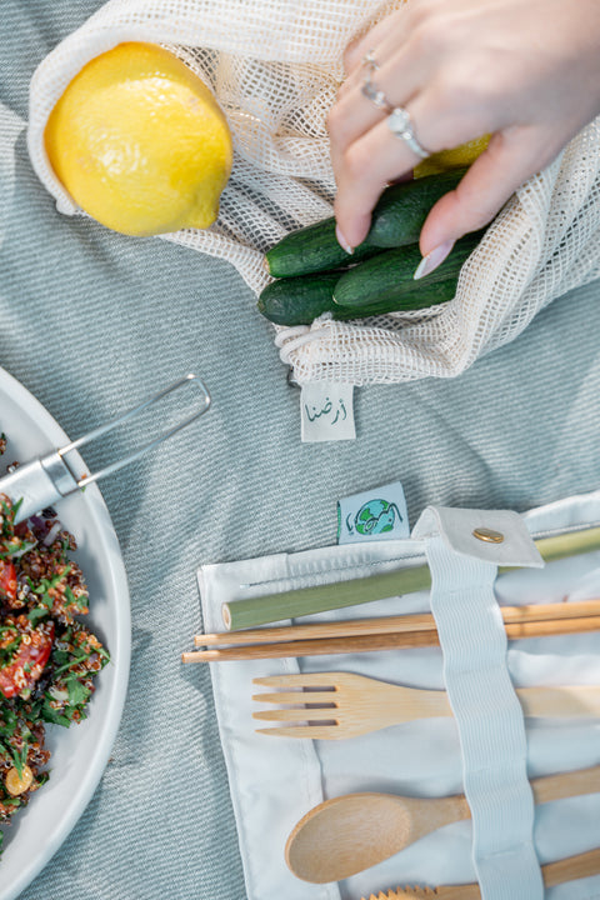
the yellow lemon at [140, 143], width
(Unit: cm) About 7.6 centimeters
Now determine: the yellow lemon at [140, 143] or the green cucumber at [320, 300], which is farther from the camera? The green cucumber
